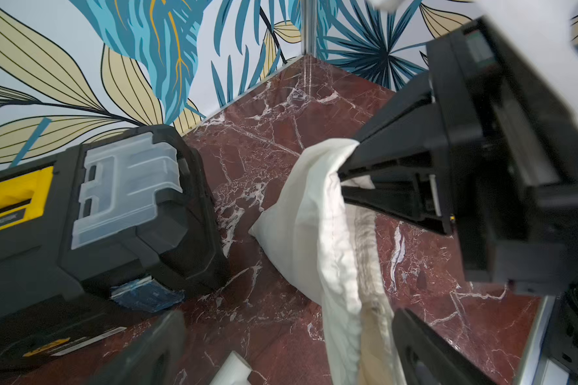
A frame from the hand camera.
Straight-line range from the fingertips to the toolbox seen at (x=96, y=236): 22 centimetres.
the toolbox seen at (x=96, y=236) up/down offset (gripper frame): Down: 4 centimetres.
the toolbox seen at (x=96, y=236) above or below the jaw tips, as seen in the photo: Above.
